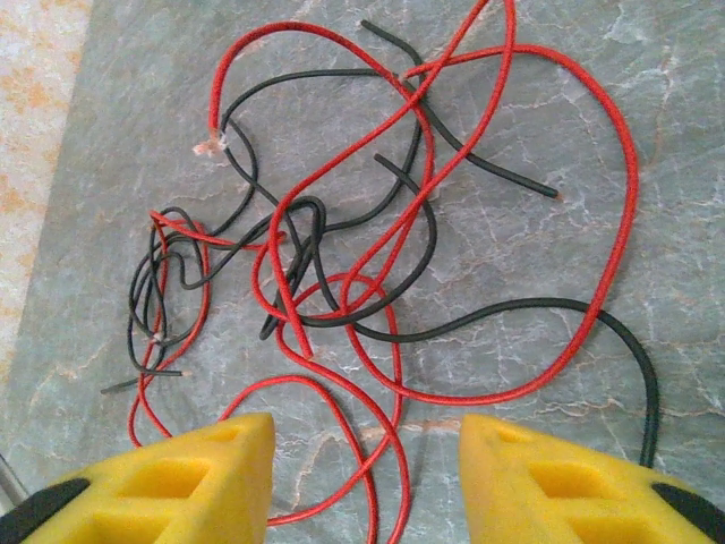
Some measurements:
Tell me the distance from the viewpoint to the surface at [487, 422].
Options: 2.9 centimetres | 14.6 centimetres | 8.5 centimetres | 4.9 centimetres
8.5 centimetres
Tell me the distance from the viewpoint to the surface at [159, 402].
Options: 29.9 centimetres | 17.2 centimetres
29.9 centimetres
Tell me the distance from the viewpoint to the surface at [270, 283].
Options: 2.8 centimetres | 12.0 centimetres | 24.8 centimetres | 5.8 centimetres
24.8 centimetres
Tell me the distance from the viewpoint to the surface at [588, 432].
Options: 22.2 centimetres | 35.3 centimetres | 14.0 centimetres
14.0 centimetres
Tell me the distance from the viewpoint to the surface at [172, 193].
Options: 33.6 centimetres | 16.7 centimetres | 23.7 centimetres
33.6 centimetres
